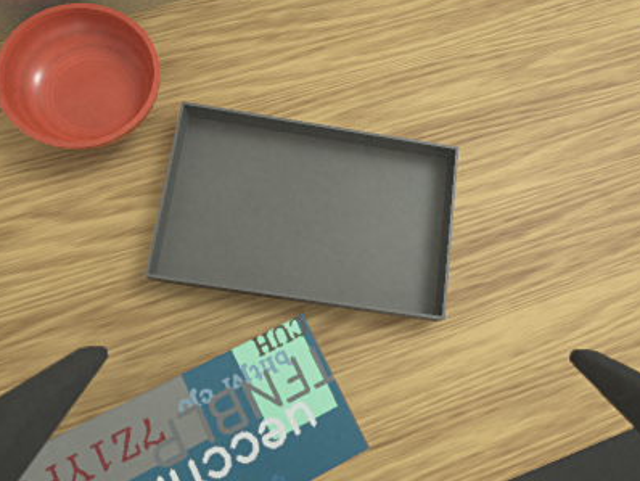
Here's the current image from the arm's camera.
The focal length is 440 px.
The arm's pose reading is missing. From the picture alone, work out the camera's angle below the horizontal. 74 deg.
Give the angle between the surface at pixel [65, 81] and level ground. 2 deg.
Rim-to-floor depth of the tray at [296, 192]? 12 millimetres.
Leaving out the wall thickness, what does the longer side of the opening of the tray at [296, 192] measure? 150 millimetres.
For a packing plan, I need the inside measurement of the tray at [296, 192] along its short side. 94 millimetres.
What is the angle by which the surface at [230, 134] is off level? 0 deg.
